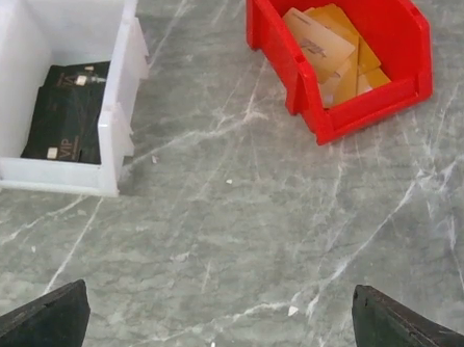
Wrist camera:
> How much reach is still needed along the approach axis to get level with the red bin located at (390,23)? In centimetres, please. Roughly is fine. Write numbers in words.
thirty-four centimetres
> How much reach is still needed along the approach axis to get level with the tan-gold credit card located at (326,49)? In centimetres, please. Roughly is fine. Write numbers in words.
thirty-six centimetres
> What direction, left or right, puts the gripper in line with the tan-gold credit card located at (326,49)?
right
